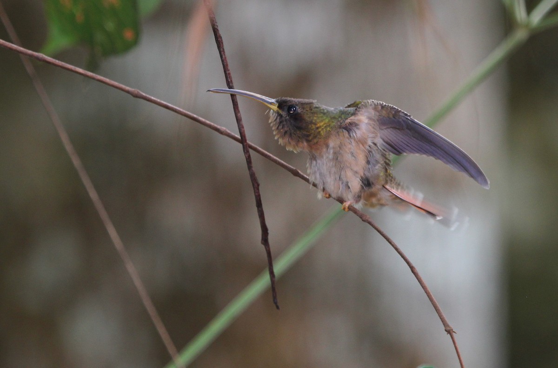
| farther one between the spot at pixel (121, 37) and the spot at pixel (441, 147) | the spot at pixel (121, 37) |
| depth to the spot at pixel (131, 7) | 13 in |
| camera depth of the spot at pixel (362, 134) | 13 in |
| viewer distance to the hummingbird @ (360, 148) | 13 in |
